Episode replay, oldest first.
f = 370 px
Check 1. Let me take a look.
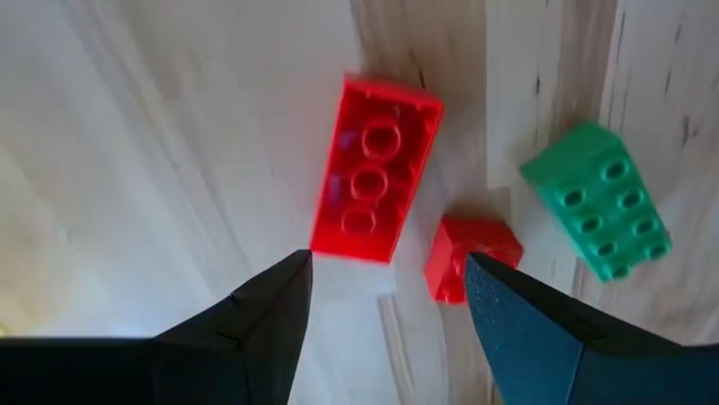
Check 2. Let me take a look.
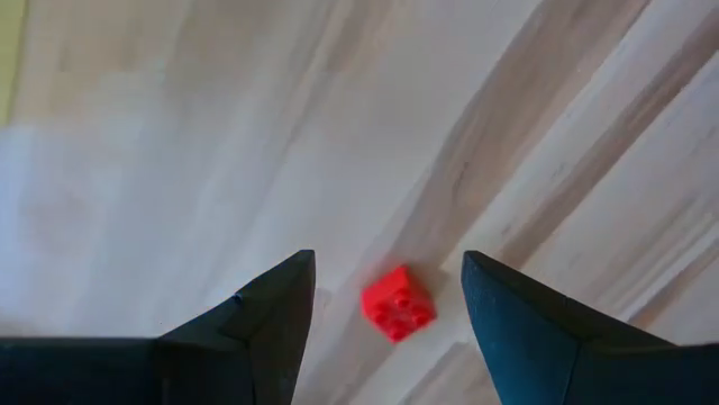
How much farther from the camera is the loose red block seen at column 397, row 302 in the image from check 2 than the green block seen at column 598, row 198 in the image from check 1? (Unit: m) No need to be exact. 0.07m.
